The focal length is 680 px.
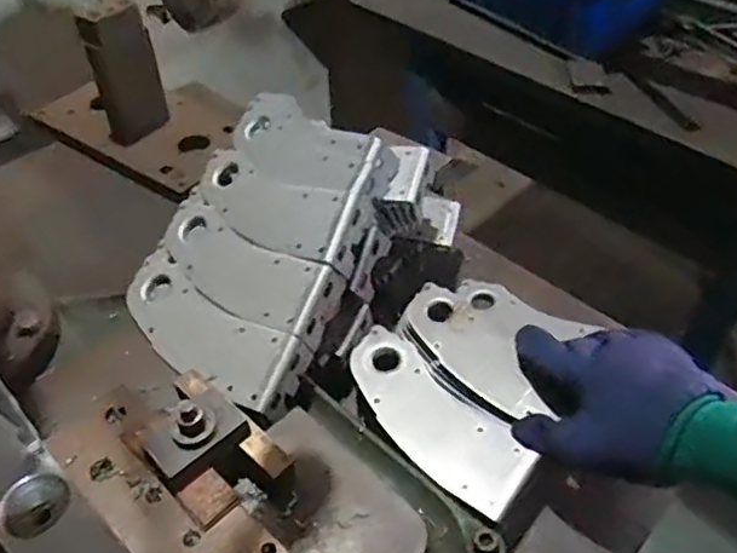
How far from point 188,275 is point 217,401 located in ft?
0.49

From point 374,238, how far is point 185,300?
168 mm

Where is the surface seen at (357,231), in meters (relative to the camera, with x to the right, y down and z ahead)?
(-0.009, -0.037, 0.560)

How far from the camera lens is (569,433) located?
472mm

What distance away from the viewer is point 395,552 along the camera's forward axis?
42.4 cm

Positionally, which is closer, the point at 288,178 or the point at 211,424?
the point at 211,424

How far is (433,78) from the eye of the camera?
122.0cm

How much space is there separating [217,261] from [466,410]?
23.5cm

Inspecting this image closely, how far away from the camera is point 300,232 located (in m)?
0.55

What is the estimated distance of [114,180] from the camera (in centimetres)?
79.7

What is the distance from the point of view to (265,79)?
5.030 feet

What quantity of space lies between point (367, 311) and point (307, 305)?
0.311ft

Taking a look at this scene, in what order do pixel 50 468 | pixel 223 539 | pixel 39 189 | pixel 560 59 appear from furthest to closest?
pixel 560 59
pixel 39 189
pixel 223 539
pixel 50 468

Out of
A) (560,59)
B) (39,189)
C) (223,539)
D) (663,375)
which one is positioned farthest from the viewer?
(560,59)

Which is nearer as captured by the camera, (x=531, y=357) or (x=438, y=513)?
(x=438, y=513)

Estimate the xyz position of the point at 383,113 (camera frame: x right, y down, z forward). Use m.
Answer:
(0.037, -0.418, 1.750)

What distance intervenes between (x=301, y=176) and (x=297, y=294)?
0.360 feet

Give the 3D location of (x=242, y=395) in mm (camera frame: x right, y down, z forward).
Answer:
(-92, 86, 499)

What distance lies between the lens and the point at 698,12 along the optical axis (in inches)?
39.81

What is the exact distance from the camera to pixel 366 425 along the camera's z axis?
52.2 centimetres

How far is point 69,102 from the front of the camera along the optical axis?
3.014 ft

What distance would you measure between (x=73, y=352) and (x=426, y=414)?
28.3 cm

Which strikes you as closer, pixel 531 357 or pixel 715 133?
pixel 531 357
